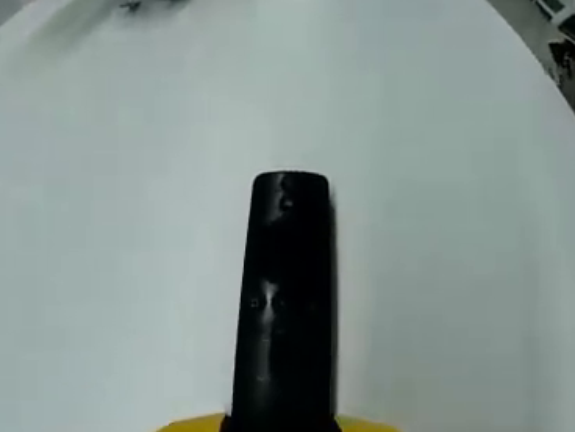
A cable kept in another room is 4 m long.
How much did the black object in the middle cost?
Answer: The photo doesn't show its price, so I can't tell.
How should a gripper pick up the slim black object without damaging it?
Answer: Grip its sides gently
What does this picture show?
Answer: A long black object that looks like a remote control lies on a white surface, with yellow parts at the bottom edge.
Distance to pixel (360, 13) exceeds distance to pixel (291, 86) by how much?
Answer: 7.4 centimeters
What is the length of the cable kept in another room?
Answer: 4 m
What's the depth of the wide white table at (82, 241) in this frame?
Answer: 16.5 centimeters
